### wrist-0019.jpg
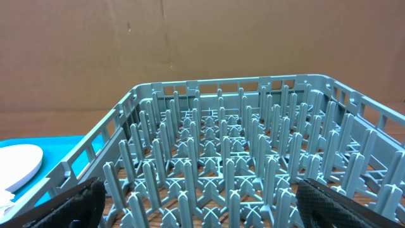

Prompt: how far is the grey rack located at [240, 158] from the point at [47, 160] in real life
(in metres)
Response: Around 0.398 m, point to point.

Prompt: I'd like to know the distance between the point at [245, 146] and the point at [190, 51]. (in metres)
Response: Around 0.304 m, point to point.

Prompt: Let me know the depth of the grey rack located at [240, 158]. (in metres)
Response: Estimated at 0.356 m.

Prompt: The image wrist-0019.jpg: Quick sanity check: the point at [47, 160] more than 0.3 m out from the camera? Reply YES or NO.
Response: YES

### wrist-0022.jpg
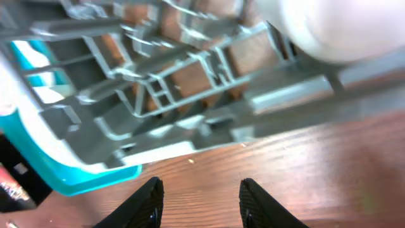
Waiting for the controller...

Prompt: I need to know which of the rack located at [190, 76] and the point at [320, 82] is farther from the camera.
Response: That would be the rack located at [190, 76].

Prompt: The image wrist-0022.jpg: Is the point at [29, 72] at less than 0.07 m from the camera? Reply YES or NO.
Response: NO

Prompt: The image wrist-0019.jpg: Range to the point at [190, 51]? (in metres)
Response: Maybe 0.572 m.

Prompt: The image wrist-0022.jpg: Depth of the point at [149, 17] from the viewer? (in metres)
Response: The point at [149, 17] sits about 0.200 m away.

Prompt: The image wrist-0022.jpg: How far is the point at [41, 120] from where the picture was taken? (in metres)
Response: That's 0.173 m.

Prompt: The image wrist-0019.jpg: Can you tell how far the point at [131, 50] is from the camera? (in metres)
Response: Depth: 0.584 m.

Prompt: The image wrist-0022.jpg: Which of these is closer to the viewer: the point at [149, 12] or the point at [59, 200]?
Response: Pretty sure it's the point at [149, 12].

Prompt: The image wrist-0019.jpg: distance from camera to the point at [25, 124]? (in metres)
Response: Estimated at 0.618 m.

